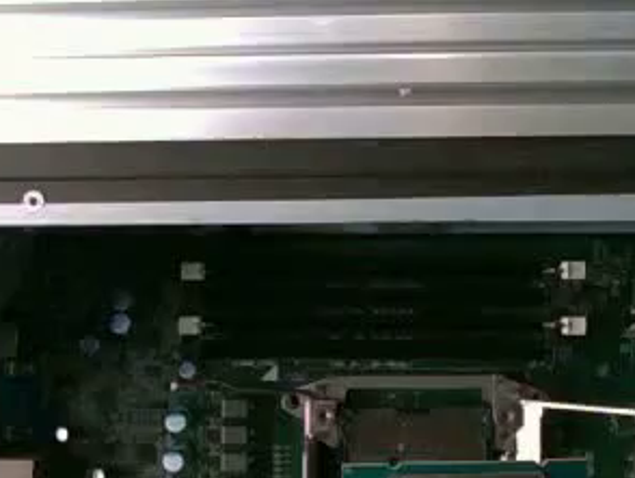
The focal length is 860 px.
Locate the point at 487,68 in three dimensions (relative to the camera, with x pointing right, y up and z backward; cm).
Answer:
(7.3, 7.3, -36.2)

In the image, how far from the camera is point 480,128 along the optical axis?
36.3cm

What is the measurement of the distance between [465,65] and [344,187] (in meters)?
0.20

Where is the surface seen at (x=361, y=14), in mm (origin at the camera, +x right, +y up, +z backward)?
(20, 97, -372)

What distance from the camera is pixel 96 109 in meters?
0.39

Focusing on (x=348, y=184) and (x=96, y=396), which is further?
(x=96, y=396)

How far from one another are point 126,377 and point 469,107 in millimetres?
180

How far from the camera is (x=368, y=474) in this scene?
0.16 metres

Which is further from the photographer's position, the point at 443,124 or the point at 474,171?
the point at 443,124

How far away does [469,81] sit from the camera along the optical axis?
0.36 meters

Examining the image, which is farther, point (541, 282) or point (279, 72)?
point (279, 72)

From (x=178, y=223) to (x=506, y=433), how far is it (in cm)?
17.7

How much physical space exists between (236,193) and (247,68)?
0.649 ft

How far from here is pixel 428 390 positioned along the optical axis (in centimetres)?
32.8

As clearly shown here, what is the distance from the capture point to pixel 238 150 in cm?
19.2

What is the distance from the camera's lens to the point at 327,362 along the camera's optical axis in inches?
13.18

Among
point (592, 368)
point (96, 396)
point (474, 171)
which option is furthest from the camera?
point (96, 396)

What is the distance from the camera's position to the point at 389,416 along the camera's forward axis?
32.7cm

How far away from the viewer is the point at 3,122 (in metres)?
0.40

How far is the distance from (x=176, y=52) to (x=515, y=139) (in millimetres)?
235

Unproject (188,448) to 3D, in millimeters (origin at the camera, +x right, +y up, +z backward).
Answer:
(-49, -82, -340)

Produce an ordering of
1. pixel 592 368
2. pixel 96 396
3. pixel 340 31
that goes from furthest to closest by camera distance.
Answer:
pixel 340 31
pixel 96 396
pixel 592 368

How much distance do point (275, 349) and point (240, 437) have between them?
0.118 feet
